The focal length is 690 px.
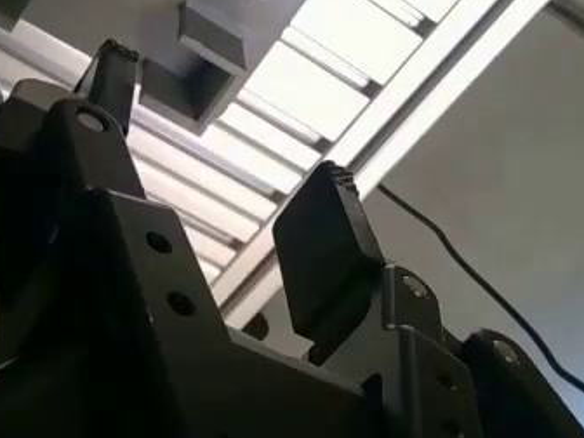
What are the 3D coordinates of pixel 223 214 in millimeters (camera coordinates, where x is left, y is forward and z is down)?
(39, 389, -3)

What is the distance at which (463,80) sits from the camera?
0.356 m

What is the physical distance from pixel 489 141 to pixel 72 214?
4.423 feet

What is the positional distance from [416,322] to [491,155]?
133.3 cm

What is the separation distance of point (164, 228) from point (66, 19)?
252 mm

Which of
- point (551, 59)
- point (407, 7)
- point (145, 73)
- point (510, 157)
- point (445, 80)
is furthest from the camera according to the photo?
point (510, 157)

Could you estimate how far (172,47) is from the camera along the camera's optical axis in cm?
31.9

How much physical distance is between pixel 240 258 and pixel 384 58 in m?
0.143

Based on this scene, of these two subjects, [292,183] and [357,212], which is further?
[292,183]

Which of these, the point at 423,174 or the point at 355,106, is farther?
the point at 423,174

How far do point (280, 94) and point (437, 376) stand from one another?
0.877ft

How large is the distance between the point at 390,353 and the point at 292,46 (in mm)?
259

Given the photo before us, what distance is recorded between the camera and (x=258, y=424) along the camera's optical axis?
0.231 ft

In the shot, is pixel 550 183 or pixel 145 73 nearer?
pixel 145 73

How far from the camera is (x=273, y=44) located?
0.332 meters

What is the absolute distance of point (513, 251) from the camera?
1.548m

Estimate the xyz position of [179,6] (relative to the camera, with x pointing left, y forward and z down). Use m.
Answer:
(0.051, 0.307, -0.098)

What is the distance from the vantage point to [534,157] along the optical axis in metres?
1.402

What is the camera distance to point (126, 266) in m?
0.078

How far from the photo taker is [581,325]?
1717mm

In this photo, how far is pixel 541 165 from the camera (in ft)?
4.645

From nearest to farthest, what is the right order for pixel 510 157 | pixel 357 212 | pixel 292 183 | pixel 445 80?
pixel 357 212, pixel 445 80, pixel 292 183, pixel 510 157

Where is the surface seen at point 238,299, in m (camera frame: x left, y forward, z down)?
(0.033, 0.429, 0.049)
